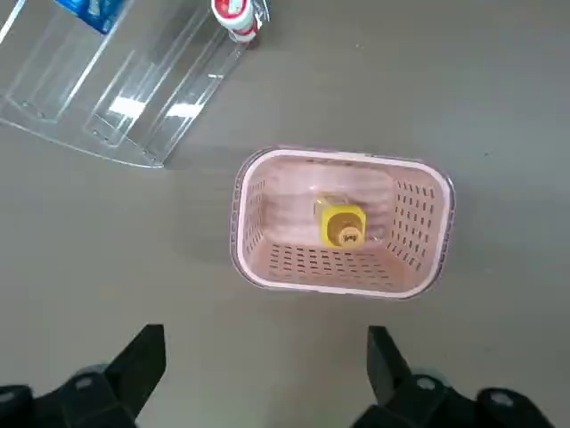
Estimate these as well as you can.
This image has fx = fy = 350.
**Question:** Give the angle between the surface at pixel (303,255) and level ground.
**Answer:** approx. 84 degrees

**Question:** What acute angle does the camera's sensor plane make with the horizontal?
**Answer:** approx. 10 degrees

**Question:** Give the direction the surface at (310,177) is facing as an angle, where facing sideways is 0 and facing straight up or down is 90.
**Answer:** approx. 87 degrees

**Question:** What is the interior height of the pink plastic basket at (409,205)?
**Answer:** approx. 172 millimeters

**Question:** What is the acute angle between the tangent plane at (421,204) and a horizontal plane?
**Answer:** approx. 84 degrees

